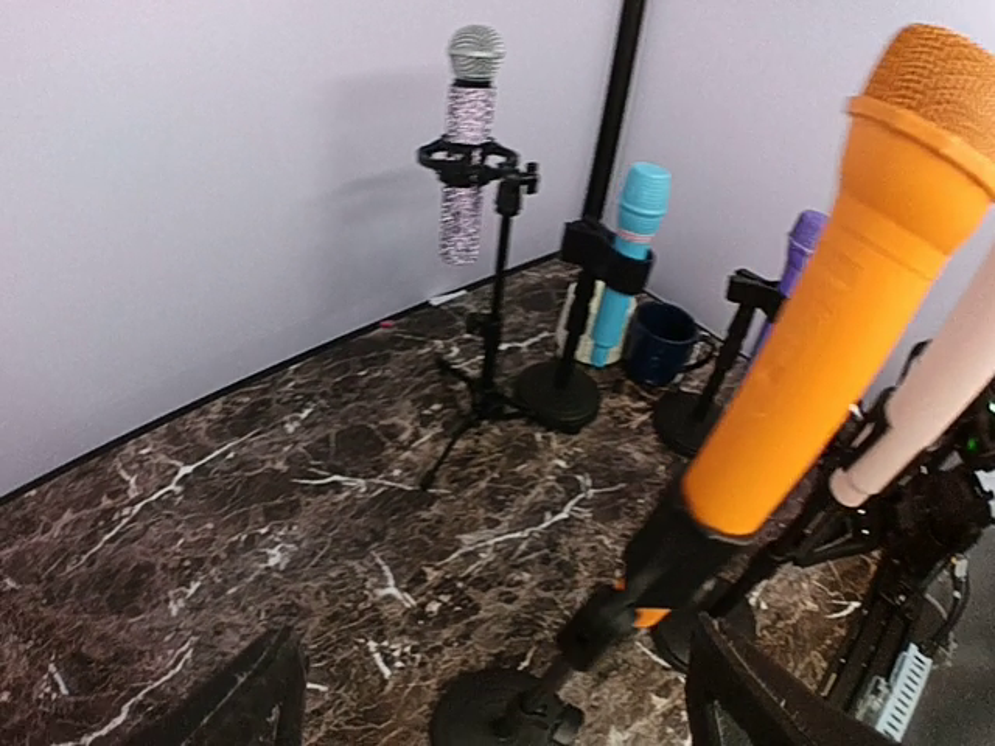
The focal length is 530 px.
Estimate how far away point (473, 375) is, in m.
0.690
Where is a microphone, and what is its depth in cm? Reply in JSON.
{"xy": [474, 47], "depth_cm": 39.7}
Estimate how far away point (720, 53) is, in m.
0.664
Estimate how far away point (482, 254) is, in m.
0.857
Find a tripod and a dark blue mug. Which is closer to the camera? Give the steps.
Tripod: at (460, 163), depth: about 45.2 cm
Dark blue mug: at (655, 338), depth: about 65.3 cm
Depths: 45.2 < 65.3
Closer to the camera: tripod
